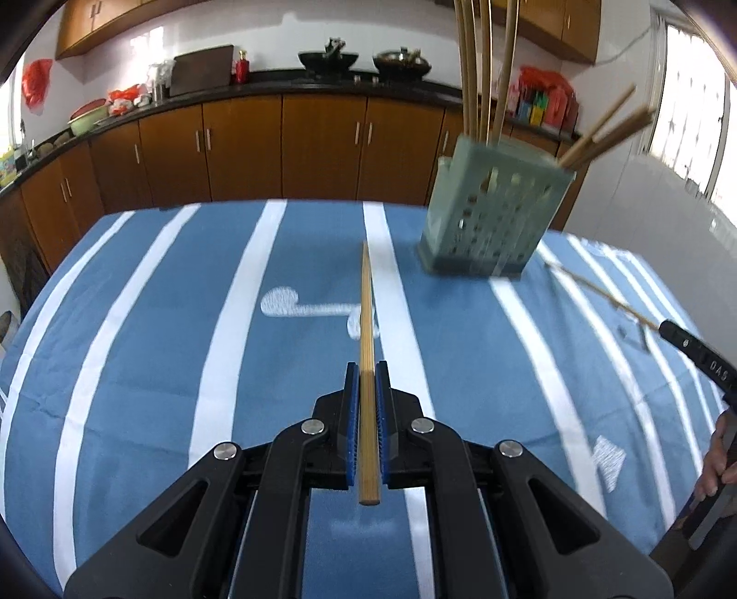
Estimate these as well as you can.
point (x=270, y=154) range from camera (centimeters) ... 113.5
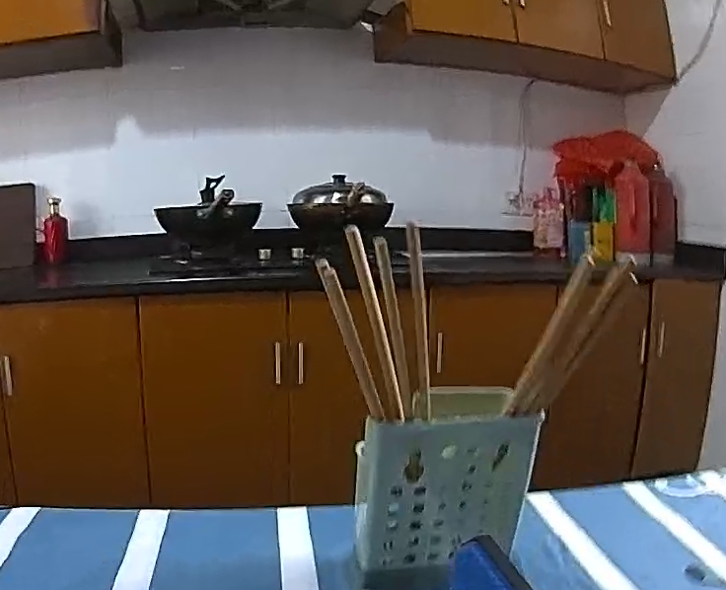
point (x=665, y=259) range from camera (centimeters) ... 205.5
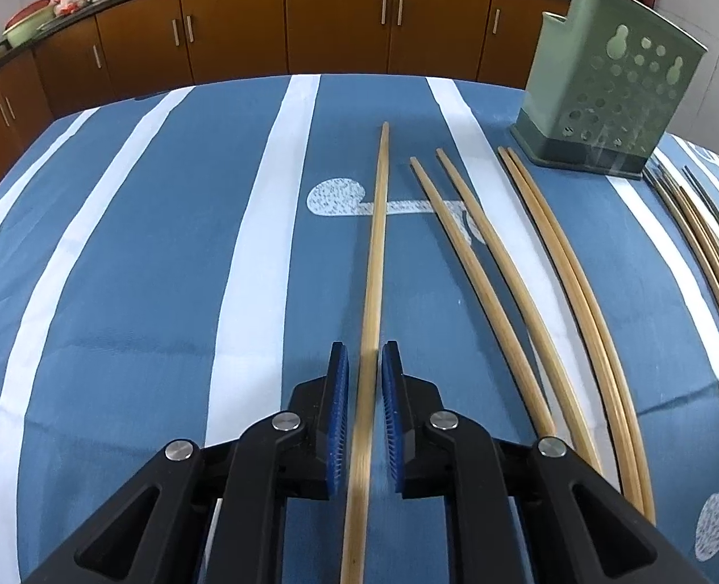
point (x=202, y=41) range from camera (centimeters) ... 92.2
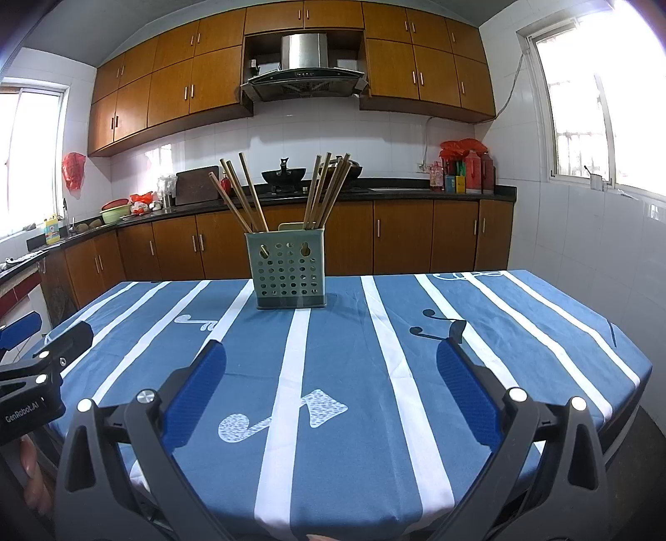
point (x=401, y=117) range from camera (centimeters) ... 182.9
